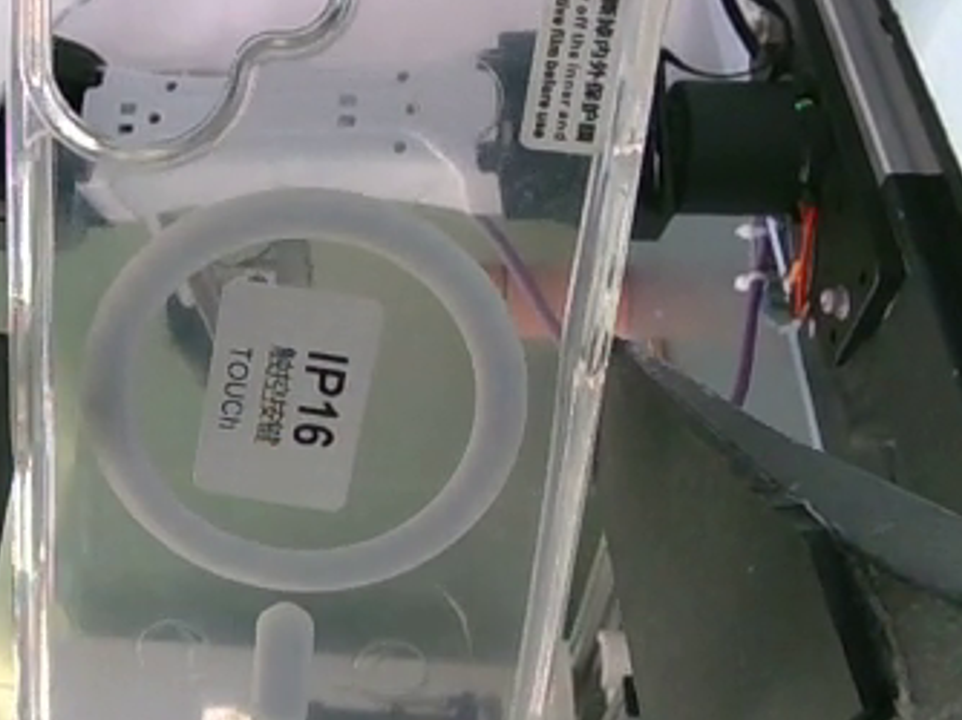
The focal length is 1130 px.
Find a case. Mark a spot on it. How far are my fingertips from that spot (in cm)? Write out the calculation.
Where the fingertips would meet: at (308, 353), depth ≈ 14.9 cm
Case: at (321, 231), depth ≈ 14.0 cm
Ahead = object depth - fingertip depth = 14.0 - 14.9 = -0.9 cm
Right of the fingertips ≈ 0.2 cm
Down from the fingertips ≈ -1.6 cm
Distance = √(ahead² + right² + down²) = √((-0.9)² + 0.2² + (-1.6)²) = 1.8 cm
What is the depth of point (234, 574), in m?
0.155
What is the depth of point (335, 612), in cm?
15.7
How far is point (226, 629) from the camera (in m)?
0.158
